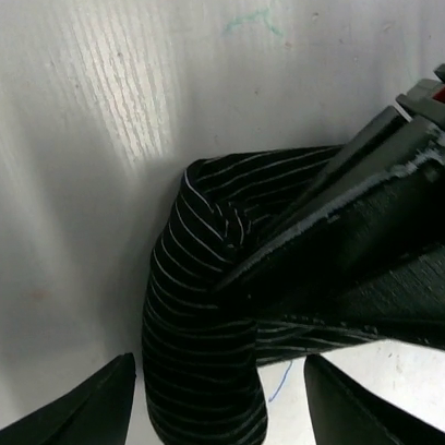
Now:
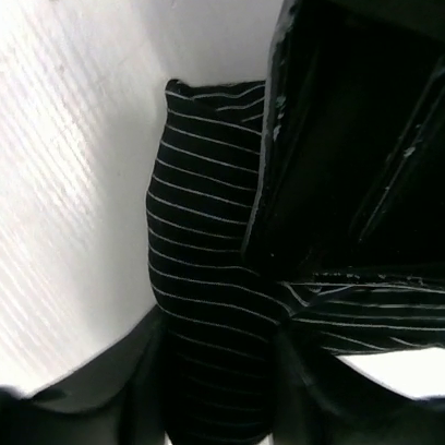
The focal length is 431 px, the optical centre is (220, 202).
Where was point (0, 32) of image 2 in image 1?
out of view
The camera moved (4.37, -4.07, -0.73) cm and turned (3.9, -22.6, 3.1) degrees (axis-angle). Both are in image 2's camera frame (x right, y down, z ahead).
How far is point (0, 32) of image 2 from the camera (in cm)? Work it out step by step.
Same point in image 1: out of view, so can't triangulate
Depth ≈ 11.5 cm
